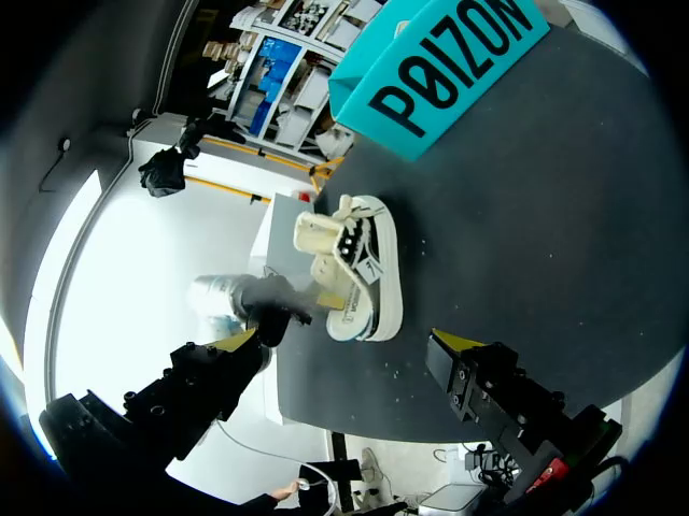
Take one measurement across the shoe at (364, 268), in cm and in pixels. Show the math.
Real size ≈ 13.7 cm
Edges: (311, 273), (397, 265)
Size in the image = √((397 − 311)² + (273 − 265)²) = 86 px
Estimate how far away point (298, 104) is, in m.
1.761
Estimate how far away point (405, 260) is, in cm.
33.0
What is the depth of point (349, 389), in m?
0.365
